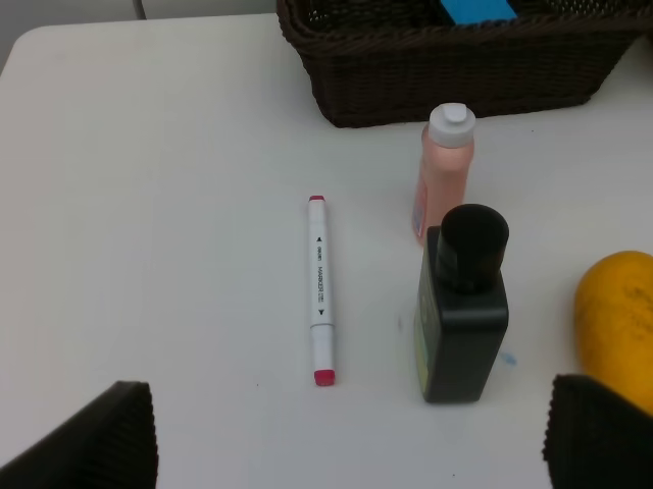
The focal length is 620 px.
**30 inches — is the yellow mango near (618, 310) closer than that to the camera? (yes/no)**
yes

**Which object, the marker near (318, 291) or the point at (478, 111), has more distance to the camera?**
The point at (478, 111) is farther.

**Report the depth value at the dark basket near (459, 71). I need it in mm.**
That's 481 millimetres.

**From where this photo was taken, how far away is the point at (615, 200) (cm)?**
Around 47.9 centimetres.

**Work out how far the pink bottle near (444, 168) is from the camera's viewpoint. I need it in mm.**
About 387 millimetres.

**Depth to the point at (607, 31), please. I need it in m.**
About 0.452 metres from the camera.

